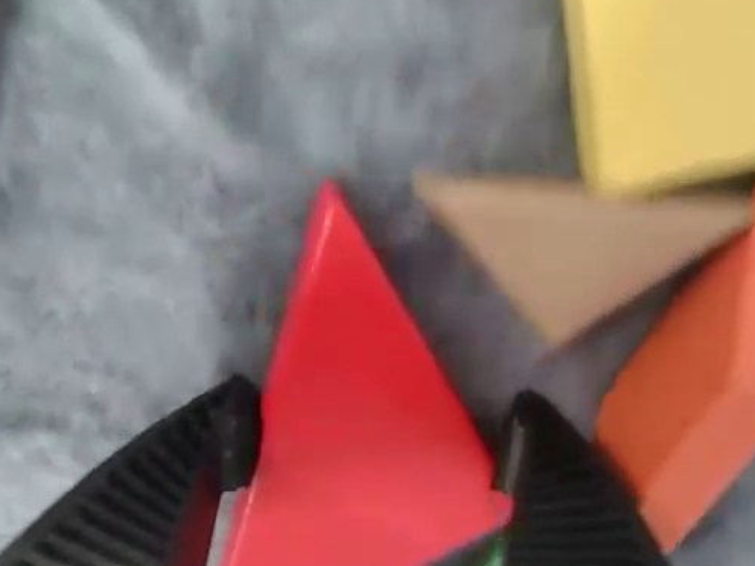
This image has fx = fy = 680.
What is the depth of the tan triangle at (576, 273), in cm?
10.9
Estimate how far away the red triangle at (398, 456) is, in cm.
11.8
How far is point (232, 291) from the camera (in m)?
0.11
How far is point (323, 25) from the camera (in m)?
0.09
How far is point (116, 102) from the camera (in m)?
0.10
